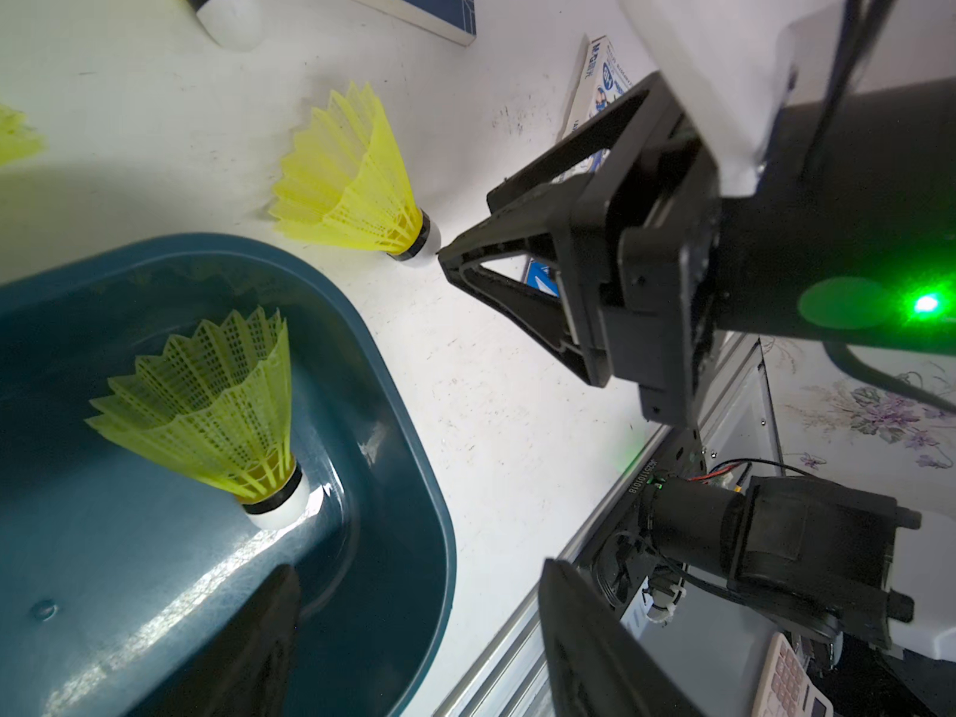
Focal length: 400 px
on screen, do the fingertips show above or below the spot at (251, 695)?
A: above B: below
A
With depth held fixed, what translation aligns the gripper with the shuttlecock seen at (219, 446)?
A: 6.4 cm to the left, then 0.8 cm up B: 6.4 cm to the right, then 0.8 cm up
A
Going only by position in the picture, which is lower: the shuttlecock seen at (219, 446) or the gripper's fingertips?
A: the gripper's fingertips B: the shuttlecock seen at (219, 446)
A
